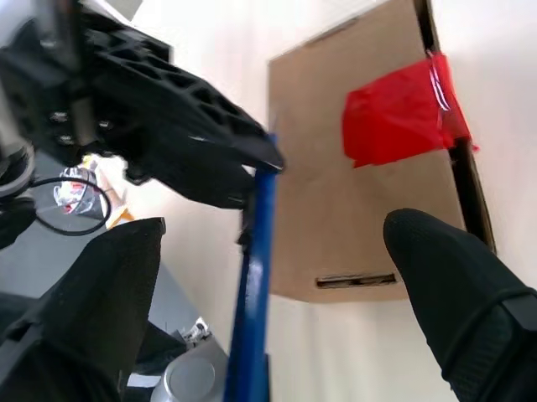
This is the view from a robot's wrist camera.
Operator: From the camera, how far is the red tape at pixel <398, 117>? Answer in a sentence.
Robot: It's roughly 14.6 cm from the lens.
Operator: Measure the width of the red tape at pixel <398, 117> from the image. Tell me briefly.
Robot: Around 5.0 cm, I'd say.
